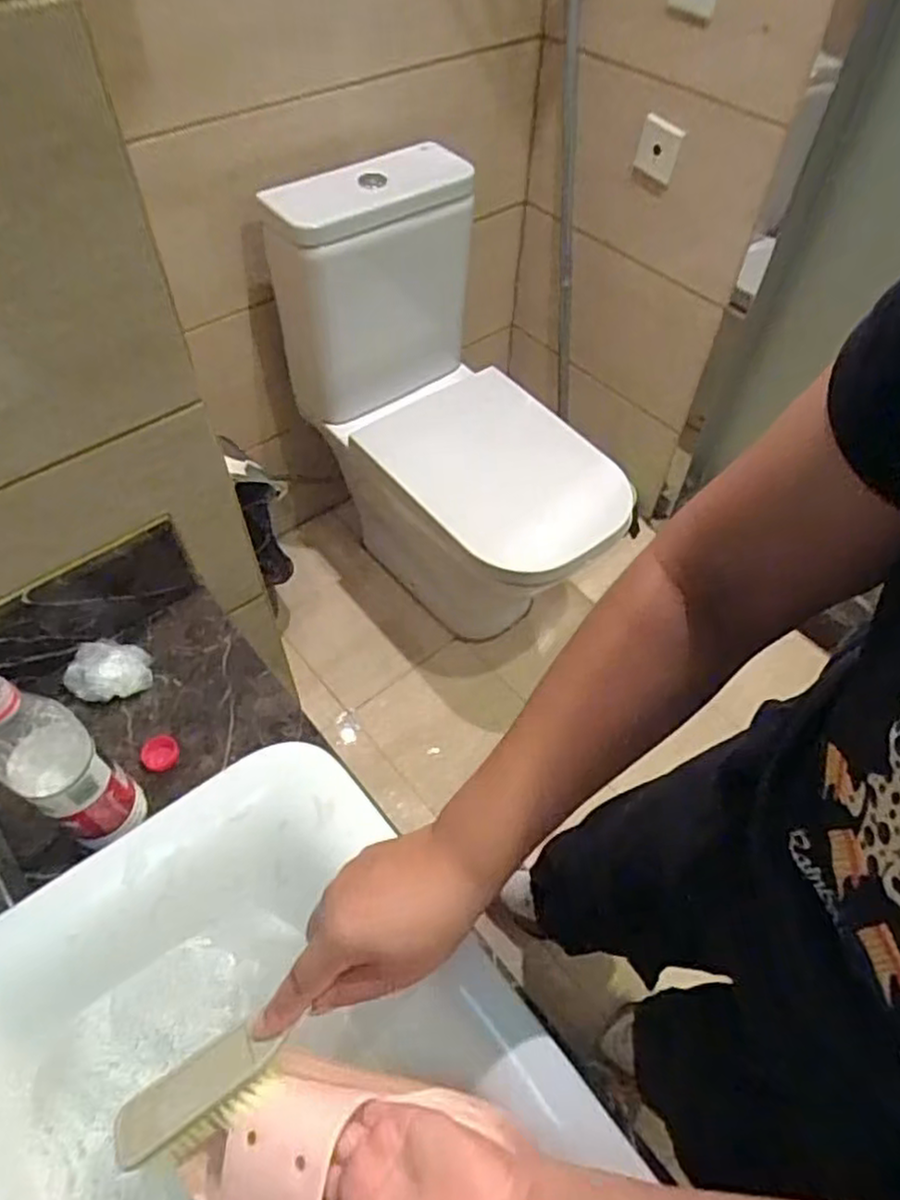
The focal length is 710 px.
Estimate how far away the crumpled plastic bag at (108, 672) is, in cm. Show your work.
Edges: (63, 676), (153, 676)
Physical span ≈ 8.9 cm
Apparent span = 153 - 63 = 90 px
Distance from the camera = focal length · physical span / apparent span = 710 · 8.9 / 90 = 70.2 cm
